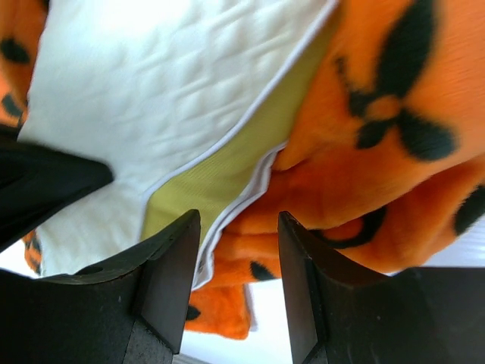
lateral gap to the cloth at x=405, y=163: right 6.0 centimetres
